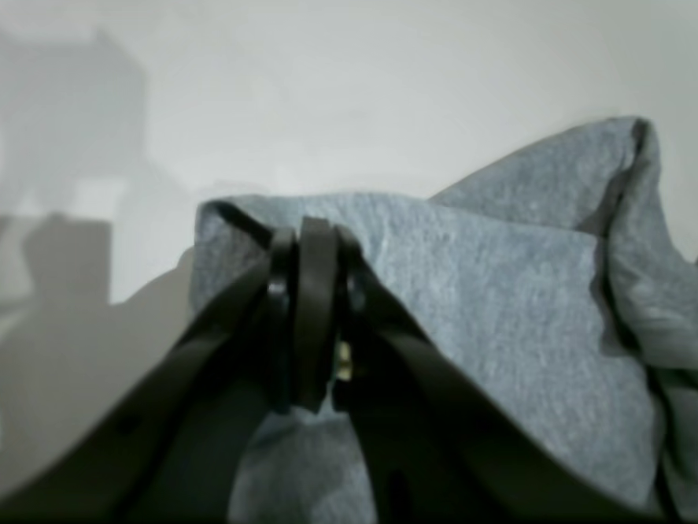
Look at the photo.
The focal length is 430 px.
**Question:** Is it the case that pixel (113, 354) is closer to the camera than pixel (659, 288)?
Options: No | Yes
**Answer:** Yes

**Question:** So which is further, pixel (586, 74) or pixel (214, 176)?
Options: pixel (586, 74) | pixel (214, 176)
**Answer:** pixel (586, 74)

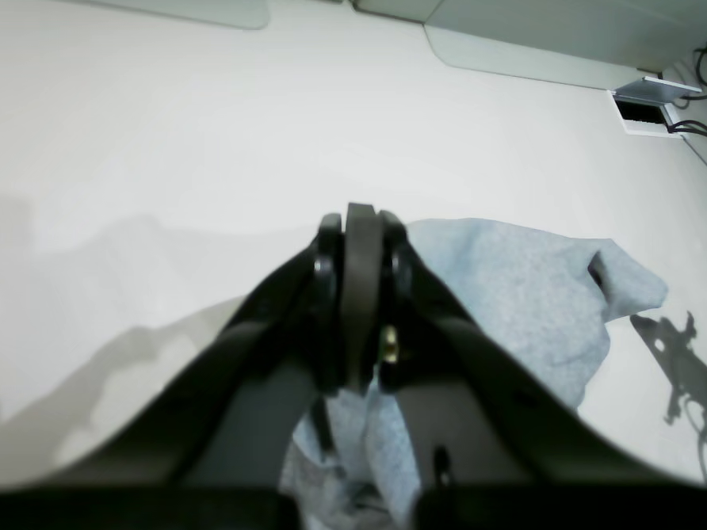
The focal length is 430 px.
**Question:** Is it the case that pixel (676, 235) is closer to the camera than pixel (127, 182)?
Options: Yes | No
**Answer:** No

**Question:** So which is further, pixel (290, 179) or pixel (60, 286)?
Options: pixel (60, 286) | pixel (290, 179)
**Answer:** pixel (290, 179)

